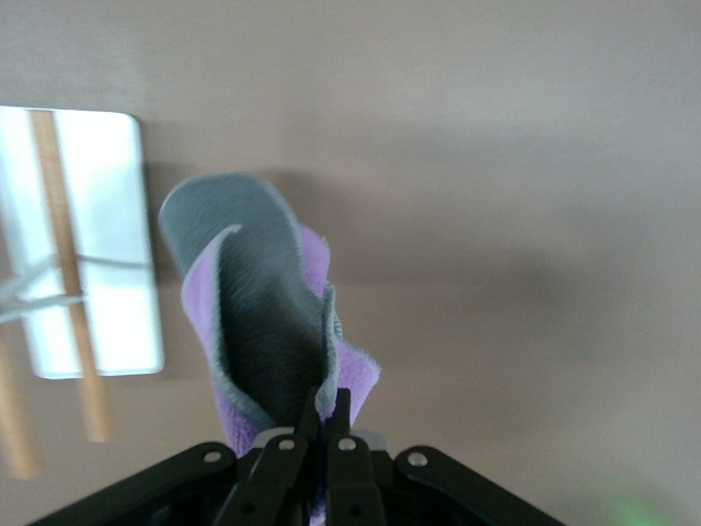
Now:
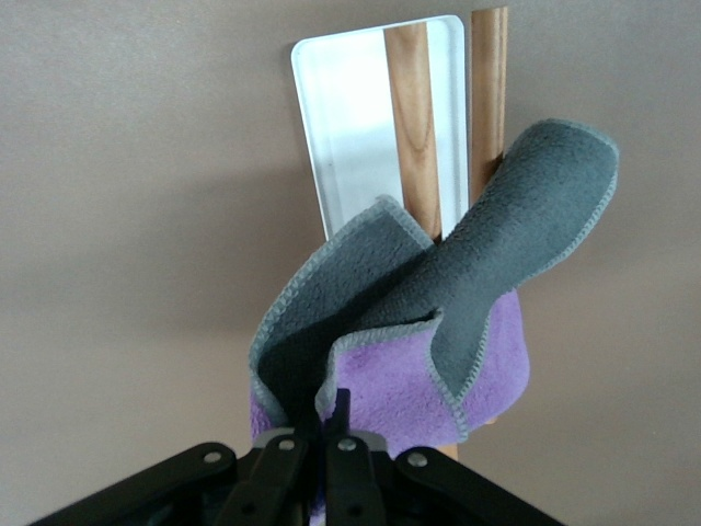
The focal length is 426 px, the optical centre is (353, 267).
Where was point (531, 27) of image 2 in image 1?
[196, 137]
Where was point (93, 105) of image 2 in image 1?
out of view
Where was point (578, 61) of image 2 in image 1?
[240, 169]
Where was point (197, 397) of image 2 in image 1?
out of view
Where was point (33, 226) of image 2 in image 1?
out of view
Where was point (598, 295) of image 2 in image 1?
hidden
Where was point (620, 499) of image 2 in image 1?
out of view
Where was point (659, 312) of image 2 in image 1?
hidden
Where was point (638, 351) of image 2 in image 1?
hidden
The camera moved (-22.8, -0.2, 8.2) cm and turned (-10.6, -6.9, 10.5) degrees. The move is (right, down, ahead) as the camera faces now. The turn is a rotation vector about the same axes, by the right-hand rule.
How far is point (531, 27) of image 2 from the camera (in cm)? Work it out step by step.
In image 1: (196, 137)
Lens distortion: small
Corrected for the turn = (196, 137) rotated by (10.6, 6.9, -10.5) degrees = (215, 81)
Shift in x = 215 - 531 = -316 px
Pixels from centre = 215 - 353 = -138 px
Depth = (focal length * move right - pixels from centre * move ahead) / shift = (426 * (-22.8) - (-138) * 8.2) / (-316) = (-9712.8 - (-1131.6)) / (-316) = -8581.2 / (-316) = 27.2 cm
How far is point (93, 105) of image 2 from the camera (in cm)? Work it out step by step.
In image 1: out of view, so can't triangulate
Depth: about 24.3 cm
